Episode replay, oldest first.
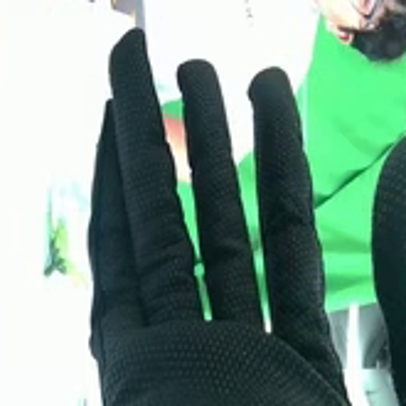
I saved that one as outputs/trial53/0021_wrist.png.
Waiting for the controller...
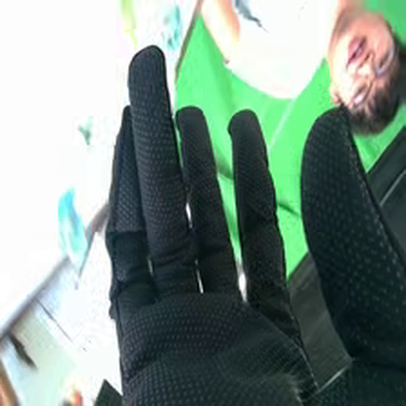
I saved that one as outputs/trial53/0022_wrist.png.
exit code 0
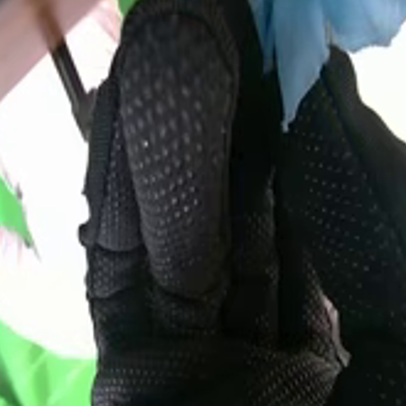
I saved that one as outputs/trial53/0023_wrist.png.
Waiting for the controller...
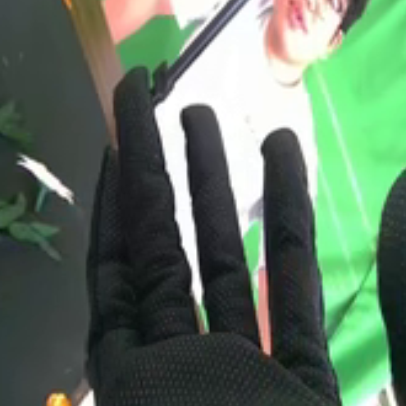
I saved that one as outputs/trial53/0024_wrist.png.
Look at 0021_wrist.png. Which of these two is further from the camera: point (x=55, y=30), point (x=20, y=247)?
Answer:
Point (x=55, y=30)
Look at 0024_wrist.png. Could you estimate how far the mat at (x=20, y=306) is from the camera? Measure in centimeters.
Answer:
Roughly 20.0 cm
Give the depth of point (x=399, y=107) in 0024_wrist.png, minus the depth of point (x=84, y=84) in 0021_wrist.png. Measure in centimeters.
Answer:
90.1 cm
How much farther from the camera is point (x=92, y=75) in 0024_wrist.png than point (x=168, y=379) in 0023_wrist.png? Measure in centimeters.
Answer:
31.9 cm
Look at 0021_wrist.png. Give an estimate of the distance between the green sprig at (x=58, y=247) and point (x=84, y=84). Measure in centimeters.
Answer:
Roughly 9.0 cm
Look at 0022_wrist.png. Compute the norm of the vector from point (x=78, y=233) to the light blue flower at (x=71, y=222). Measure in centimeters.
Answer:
Roughly 1.1 cm
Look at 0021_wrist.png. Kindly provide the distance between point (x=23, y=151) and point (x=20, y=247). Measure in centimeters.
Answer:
Roughly 3.3 cm
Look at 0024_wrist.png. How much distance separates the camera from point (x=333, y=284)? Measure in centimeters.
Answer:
Roughly 130.7 cm
